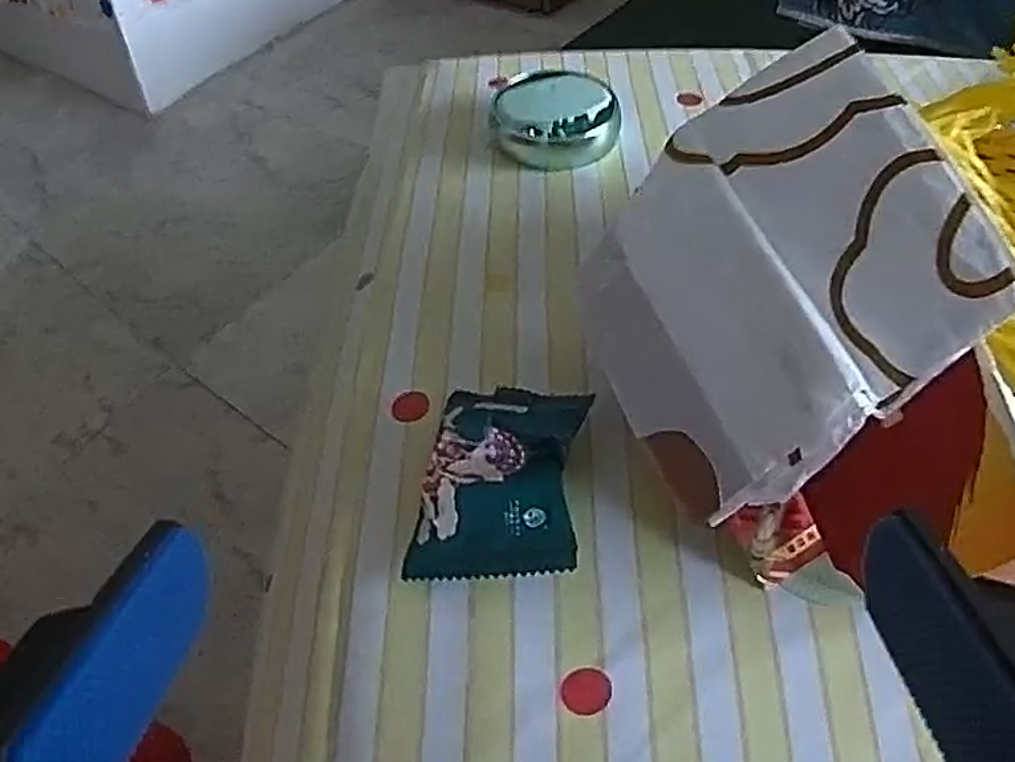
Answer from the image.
Could the gripper sweep through the whole right half of the photo and hit the white paper bag seen at (776,287)?
[a] yes [b] no
[a]
Which would need the smaller protective sleeve, the white paper bag seen at (776,287) or the dark green snack wrapper seen at (498,486)?
[a] the dark green snack wrapper [b] the white paper bag
[a]
In a selfie-style mirrored version of this photo, is the white paper bag seen at (776,287) on the right side?
[a] yes [b] no
[b]
Suppose the dark green snack wrapper seen at (498,486) and the white paper bag seen at (776,287) traded containers that were each made to measure. Which would end up not fitting, the white paper bag seen at (776,287) or the dark green snack wrapper seen at (498,486)?
[a] the white paper bag [b] the dark green snack wrapper
[a]
